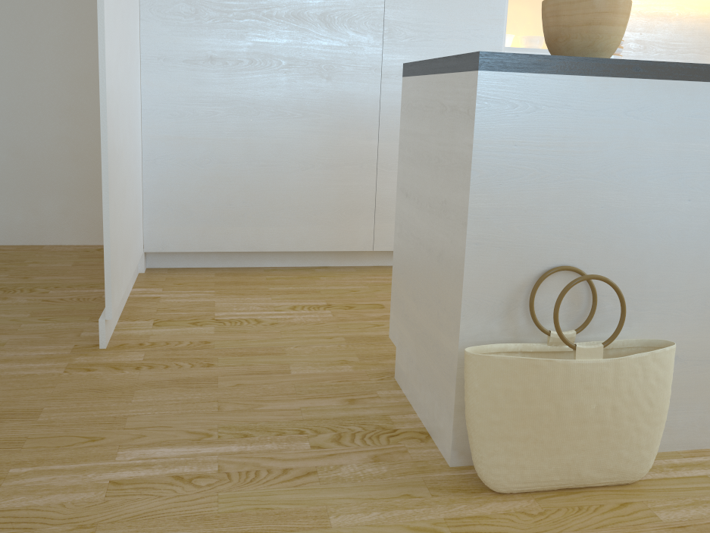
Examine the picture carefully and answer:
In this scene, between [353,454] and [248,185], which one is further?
[248,185]

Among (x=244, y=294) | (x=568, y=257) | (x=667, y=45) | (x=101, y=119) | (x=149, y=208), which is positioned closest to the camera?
(x=568, y=257)

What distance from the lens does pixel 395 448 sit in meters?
1.69

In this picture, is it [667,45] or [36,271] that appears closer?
[36,271]

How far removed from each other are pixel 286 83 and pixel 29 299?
1436 millimetres

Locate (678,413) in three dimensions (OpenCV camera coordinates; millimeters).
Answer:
(806, 365, 1708)

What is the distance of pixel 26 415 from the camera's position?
1763mm

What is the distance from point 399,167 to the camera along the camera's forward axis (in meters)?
2.00

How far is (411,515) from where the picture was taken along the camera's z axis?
4.68ft

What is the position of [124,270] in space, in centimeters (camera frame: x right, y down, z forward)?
(-86, 1, 249)

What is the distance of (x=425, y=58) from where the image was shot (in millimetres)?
3151

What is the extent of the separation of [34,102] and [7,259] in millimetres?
826

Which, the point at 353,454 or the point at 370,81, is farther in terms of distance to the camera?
the point at 370,81

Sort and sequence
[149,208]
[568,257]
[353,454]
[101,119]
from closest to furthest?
1. [568,257]
2. [353,454]
3. [101,119]
4. [149,208]

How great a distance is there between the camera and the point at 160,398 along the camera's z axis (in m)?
1.89

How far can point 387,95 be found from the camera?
10.4 ft

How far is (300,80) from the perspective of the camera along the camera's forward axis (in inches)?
121

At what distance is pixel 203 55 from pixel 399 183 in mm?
1431

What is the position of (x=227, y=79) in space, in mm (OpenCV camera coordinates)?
(-580, -852, 2998)

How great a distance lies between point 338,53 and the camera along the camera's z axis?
3066 millimetres

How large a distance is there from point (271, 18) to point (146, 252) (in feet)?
4.10

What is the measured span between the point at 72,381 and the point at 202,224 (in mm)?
1286

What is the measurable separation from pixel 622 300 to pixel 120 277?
1685 mm
